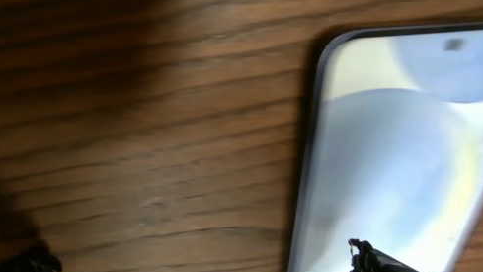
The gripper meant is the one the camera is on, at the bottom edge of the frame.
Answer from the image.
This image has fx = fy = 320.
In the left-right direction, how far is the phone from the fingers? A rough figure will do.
right 66 mm
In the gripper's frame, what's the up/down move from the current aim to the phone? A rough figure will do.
up 39 mm
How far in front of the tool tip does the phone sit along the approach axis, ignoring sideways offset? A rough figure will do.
22 mm
